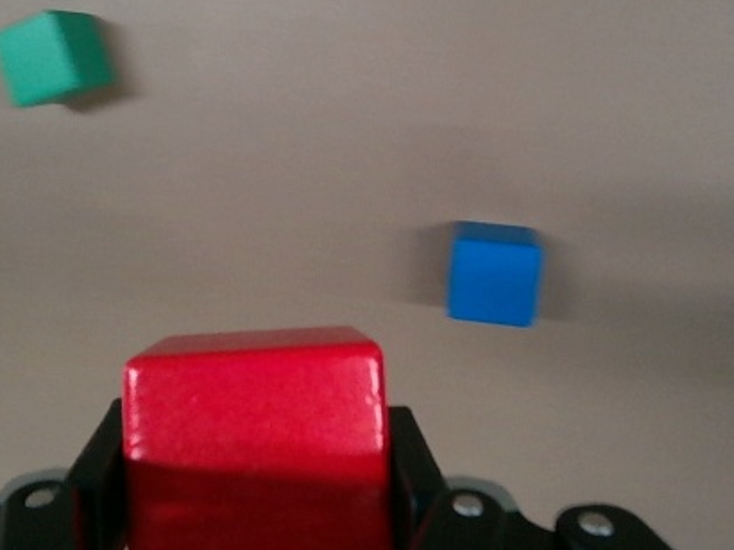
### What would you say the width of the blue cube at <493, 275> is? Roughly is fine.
Around 53 millimetres across.

